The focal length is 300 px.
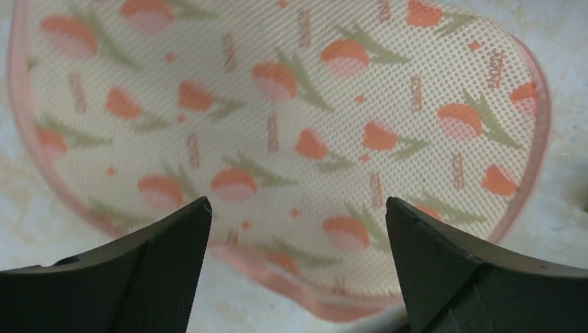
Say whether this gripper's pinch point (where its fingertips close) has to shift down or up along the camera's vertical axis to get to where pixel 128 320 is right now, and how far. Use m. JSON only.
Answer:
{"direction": "down", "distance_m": 0.020}

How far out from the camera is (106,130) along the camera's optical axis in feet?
0.611

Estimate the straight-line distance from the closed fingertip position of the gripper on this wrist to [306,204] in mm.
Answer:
41

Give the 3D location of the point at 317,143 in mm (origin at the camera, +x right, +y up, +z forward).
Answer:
(12, 14, 187)

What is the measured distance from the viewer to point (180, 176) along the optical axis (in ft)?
0.632

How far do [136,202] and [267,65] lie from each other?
118mm

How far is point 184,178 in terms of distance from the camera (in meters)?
0.193

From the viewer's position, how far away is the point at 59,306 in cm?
5.5

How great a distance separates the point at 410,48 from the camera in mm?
184

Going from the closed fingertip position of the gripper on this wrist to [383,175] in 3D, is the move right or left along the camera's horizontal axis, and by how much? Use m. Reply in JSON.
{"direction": "right", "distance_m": 0.053}

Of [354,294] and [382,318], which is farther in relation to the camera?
[382,318]

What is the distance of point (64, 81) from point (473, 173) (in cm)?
25.6

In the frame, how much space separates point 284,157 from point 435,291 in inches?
4.57

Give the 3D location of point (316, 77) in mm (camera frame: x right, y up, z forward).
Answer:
(11, 54, 183)

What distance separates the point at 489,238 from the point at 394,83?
114mm

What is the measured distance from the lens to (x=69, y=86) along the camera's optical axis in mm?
179

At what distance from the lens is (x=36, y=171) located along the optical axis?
0.220 meters

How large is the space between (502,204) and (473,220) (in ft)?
0.065

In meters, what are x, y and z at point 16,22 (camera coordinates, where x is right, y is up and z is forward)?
(-0.164, 0.084, 0.173)

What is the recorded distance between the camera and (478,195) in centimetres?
18.5

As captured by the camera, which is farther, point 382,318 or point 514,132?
point 382,318

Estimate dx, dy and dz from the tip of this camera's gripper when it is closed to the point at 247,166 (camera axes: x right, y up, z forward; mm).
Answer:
(-32, 19, 40)

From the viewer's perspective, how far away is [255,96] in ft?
0.598

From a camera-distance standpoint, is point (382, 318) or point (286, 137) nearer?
point (286, 137)

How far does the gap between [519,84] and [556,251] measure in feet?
0.448
